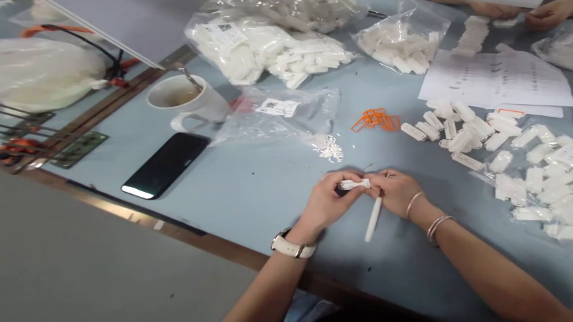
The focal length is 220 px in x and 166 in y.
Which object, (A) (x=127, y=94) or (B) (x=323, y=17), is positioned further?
(A) (x=127, y=94)

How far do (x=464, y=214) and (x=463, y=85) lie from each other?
1.170ft

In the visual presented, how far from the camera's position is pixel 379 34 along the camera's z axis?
17.30 inches

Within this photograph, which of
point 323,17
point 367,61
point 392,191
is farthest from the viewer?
point 323,17

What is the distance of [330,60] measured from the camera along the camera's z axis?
495 millimetres

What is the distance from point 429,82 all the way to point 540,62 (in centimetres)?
26.8

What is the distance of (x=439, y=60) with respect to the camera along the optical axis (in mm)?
408

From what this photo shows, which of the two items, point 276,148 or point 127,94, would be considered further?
point 127,94

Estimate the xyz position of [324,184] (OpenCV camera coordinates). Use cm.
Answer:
(5.6, 4.9, 36.3)

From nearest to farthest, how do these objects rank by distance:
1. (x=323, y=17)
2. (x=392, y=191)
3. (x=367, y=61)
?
(x=392, y=191) < (x=367, y=61) < (x=323, y=17)

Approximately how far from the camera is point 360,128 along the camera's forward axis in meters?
0.438

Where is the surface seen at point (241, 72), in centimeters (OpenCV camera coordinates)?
(-9.9, -26.3, 55.5)

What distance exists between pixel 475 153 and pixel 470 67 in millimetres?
292

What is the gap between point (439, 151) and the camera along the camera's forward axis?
1.170ft

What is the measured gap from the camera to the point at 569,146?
218 millimetres

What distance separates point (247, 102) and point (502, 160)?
0.546 meters

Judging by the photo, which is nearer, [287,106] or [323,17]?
[287,106]

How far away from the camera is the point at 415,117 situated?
1.295 feet

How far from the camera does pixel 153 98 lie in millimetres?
536

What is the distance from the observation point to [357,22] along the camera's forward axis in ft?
1.844

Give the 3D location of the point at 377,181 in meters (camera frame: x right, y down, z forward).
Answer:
(0.133, 0.047, 0.336)

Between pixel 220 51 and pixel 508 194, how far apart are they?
671 mm

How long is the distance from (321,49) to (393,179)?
0.423m
